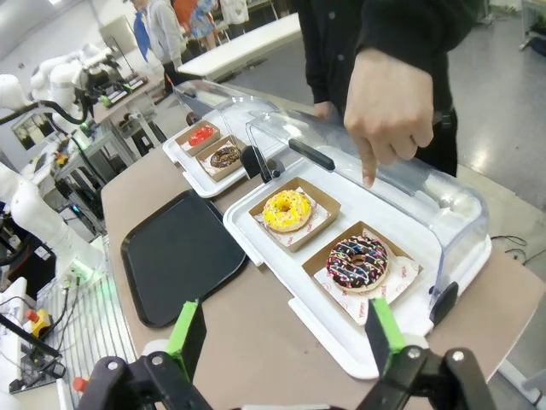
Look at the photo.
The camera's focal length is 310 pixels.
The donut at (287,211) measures 0.093 m across.
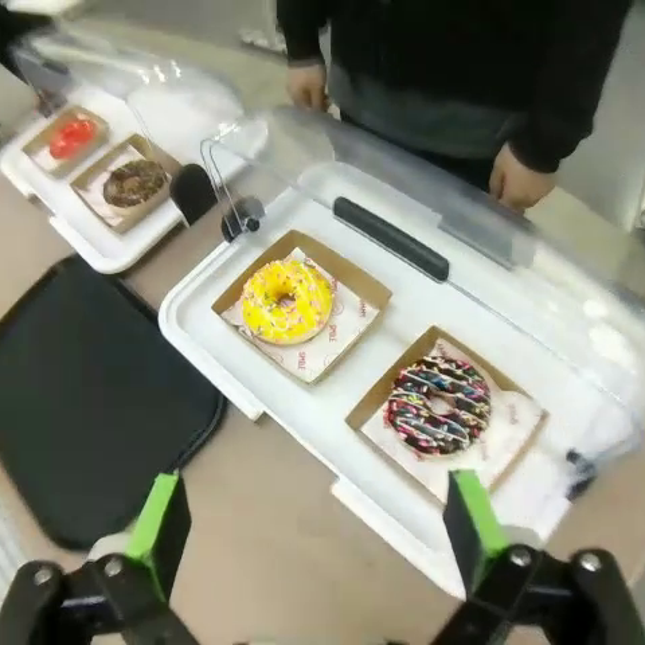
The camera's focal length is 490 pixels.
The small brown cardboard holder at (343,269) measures 0.142 m across.
